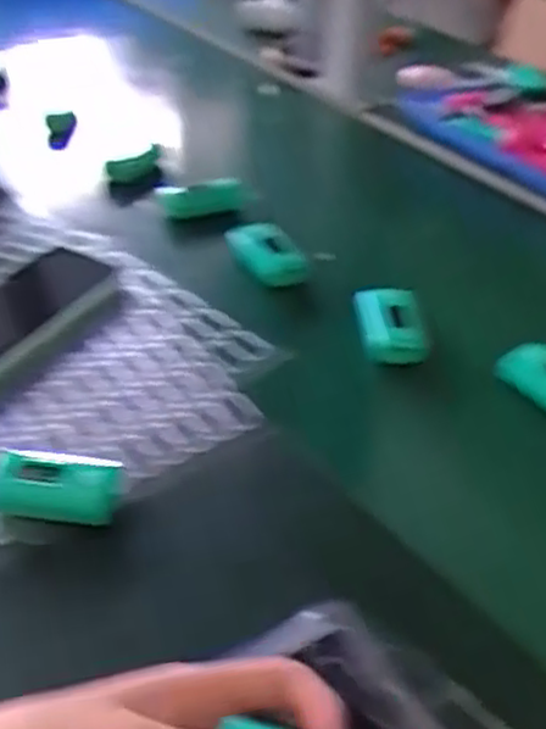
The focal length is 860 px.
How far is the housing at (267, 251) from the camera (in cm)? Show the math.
Opposite edges: (240, 226), (299, 284)
True size ≈ 6.7 cm
Size in the image = sqrt((299 - 240)^2 + (284 - 226)^2) = 83 px
Depth = focal length * true size / size in the image = 860 * 6.7 / 83 = 69.4 cm
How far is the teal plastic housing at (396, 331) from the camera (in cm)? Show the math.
Opposite edges: (359, 327), (425, 327)
True size ≈ 4.8 cm
Size in the image = 425 - 359 = 66 px
Depth = focal length * true size / size in the image = 860 * 4.8 / 66 = 62.5 cm
